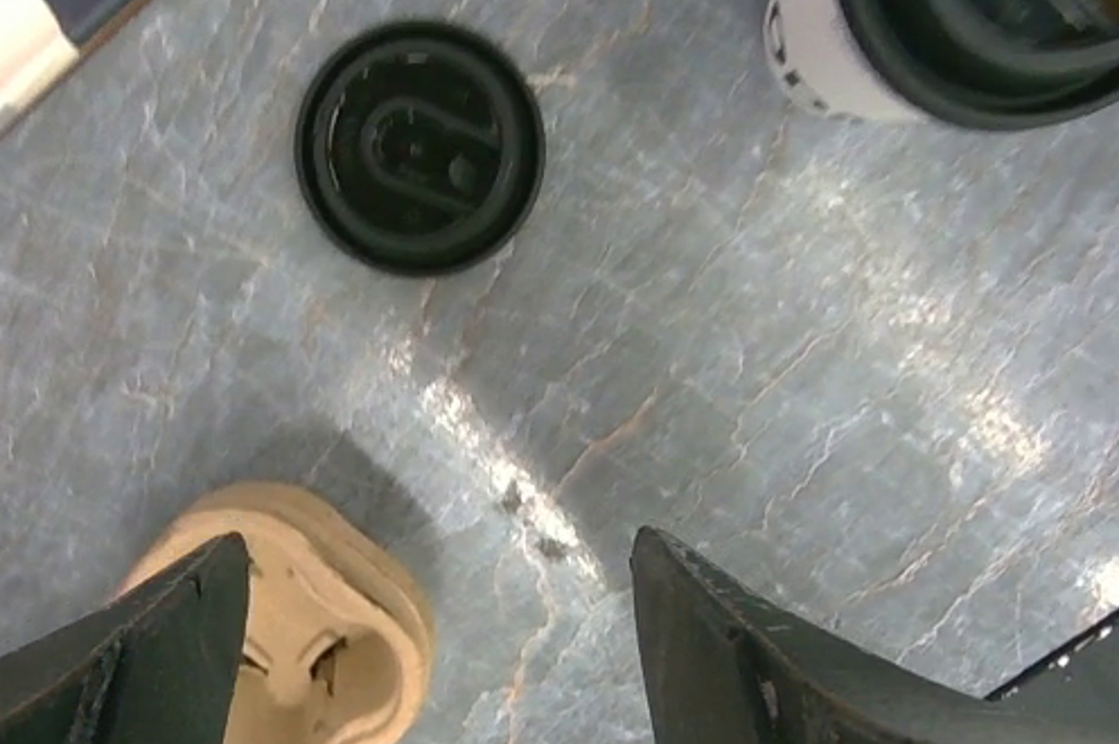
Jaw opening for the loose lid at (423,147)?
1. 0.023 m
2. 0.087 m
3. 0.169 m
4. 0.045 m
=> 2
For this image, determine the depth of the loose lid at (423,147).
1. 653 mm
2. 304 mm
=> 2
